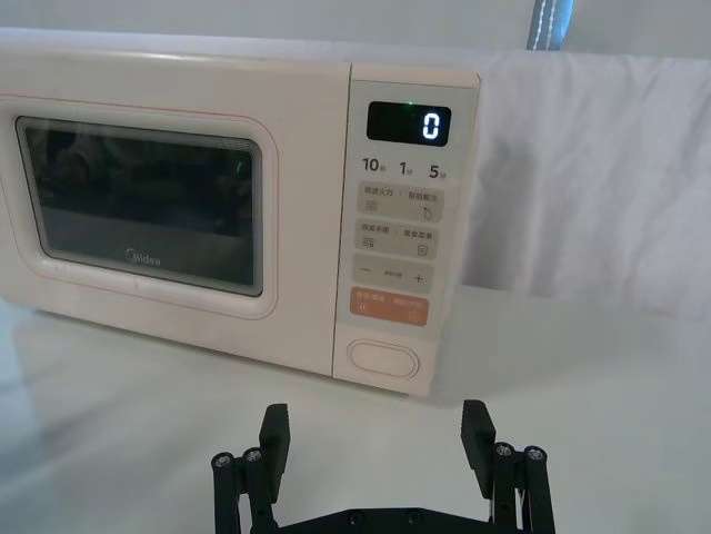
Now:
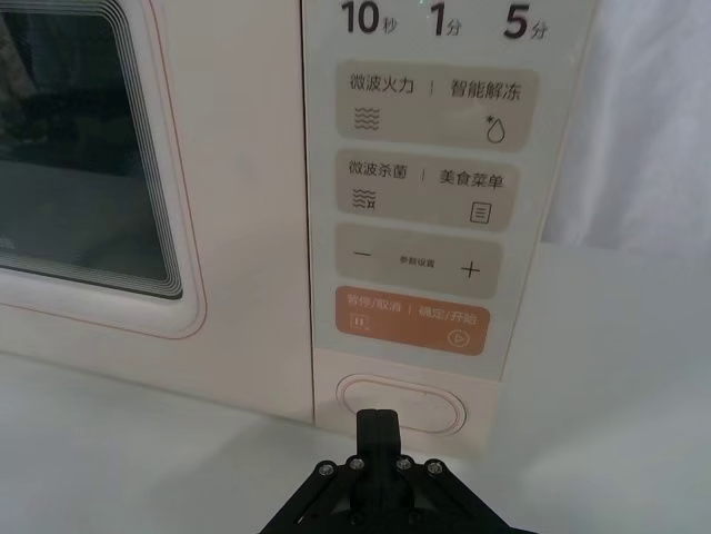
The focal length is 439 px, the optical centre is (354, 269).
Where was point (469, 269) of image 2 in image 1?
[418, 278]
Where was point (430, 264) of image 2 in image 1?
[399, 275]
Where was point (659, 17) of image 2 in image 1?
[564, 140]
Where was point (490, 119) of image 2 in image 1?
[425, 208]
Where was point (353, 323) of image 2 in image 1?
[359, 308]
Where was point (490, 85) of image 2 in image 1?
[424, 194]
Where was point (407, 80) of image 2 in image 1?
[389, 190]
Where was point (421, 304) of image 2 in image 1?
[395, 296]
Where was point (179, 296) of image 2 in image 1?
[259, 295]
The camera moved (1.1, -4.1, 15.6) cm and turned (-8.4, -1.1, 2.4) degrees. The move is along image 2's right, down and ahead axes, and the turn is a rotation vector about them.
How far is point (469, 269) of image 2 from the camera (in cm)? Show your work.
Match in image 1: (418, 278)
Lens distortion: small
Corrected for the turn = (418, 278) rotated by (8.4, 1.1, -2.4) degrees = (426, 210)
Disparity in y = 210 − 269 = -59 px
Pixels from centre = 210 − 269 = -59 px
Depth = (focal length × move down − pixels from centre × move ahead) / disparity = (439 × (-4.1) − (-59) × 15.6) / (-59) = (-1799.9 − (-920.4)) / (-59) = -879.5 / (-59) = 14.9 cm
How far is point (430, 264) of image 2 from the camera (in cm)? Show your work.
Match in image 1: (399, 275)
Lens distortion: small
Corrected for the turn = (399, 275) rotated by (8.4, 1.1, -2.4) degrees = (407, 208)
Disparity in y = 208 − 264 = -56 px
Pixels from centre = 208 − 269 = -61 px
Depth = (focal length × move down − pixels from centre × move ahead) / disparity = (439 × (-4.1) − (-61) × 15.6) / (-56) = (-1799.9 − (-951.6)) / (-56) = -848.3 / (-56) = 15.1 cm
